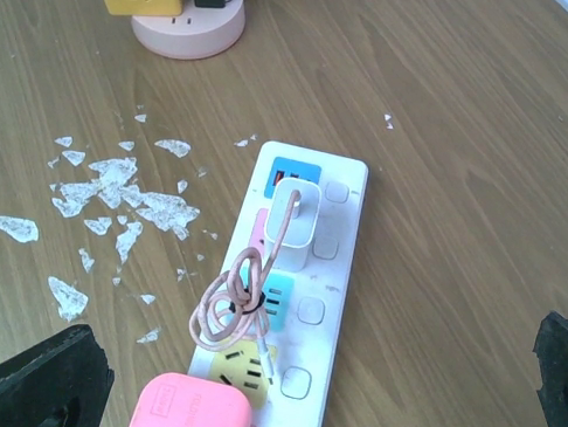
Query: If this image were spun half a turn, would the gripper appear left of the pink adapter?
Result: yes
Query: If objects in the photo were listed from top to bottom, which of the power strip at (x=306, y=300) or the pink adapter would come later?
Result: the pink adapter
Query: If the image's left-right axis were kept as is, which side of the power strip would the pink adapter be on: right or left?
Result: left
